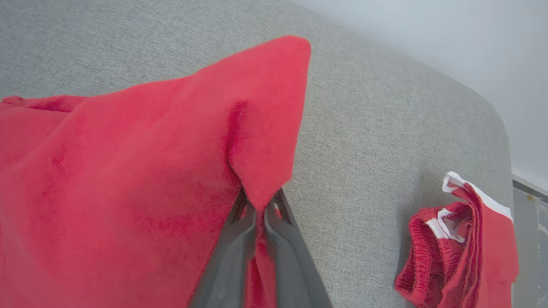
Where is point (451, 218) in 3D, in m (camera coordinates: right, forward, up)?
(0.164, 0.219, -0.060)

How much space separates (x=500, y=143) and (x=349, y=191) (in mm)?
286

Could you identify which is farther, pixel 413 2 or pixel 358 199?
pixel 413 2

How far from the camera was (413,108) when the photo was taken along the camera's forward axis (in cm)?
30.8

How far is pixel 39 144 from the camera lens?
154 millimetres

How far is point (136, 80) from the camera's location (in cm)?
22.1

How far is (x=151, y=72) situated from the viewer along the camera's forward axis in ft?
0.747

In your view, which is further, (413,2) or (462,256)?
(413,2)

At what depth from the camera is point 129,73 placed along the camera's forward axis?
0.222 metres

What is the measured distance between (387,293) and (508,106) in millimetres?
555

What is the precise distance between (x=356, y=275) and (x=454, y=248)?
87mm

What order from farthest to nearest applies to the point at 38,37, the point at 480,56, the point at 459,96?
the point at 480,56 > the point at 459,96 > the point at 38,37

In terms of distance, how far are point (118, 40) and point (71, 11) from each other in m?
0.052

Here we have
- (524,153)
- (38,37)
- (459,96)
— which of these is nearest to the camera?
(38,37)

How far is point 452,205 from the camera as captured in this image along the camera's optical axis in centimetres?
21.6

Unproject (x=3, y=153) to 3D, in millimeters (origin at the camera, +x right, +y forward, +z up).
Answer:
(-177, 148, 2)

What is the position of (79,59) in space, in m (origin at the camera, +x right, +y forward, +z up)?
(-0.170, 0.214, 0.083)

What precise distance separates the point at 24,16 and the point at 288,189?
28.6 centimetres

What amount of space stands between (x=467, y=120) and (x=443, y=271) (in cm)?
22.8

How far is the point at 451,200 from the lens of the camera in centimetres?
27.8

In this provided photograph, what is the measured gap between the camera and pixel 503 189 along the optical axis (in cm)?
31.6

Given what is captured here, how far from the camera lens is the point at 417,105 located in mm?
312

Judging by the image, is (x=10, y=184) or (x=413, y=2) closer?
(x=10, y=184)
